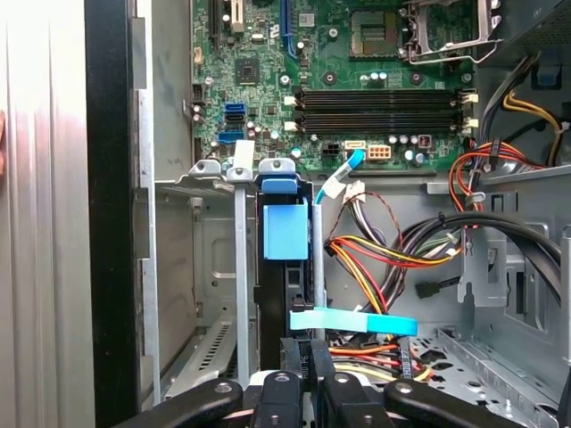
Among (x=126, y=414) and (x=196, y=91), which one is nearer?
(x=126, y=414)

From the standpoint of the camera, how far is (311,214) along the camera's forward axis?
179mm

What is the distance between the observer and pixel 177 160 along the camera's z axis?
27.6 centimetres

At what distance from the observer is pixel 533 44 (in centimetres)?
27.3

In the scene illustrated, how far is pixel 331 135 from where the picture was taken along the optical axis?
12.09 inches

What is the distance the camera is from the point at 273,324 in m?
0.17

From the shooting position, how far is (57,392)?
1.095 ft

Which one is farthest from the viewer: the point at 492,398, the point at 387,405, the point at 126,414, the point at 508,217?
the point at 508,217

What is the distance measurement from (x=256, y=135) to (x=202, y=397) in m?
0.24

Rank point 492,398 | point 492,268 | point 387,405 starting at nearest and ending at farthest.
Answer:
point 387,405 → point 492,398 → point 492,268

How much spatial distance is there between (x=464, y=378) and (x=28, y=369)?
0.38 meters

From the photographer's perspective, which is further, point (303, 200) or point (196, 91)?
point (196, 91)

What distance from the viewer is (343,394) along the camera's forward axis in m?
0.10

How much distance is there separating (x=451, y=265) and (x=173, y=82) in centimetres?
28.4

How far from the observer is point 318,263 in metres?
0.18

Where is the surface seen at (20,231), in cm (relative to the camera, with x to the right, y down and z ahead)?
(-25.1, 1.2, 33.0)

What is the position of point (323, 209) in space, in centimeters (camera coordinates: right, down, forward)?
(3.5, -0.8, 32.3)

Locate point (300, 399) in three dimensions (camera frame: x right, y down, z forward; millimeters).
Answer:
(4, 51, 99)

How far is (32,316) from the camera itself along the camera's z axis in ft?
1.09

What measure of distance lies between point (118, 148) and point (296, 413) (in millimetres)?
127

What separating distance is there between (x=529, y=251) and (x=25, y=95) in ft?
1.42

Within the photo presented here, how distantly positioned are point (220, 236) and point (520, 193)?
0.24 meters

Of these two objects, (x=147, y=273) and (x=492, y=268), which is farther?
(x=492, y=268)
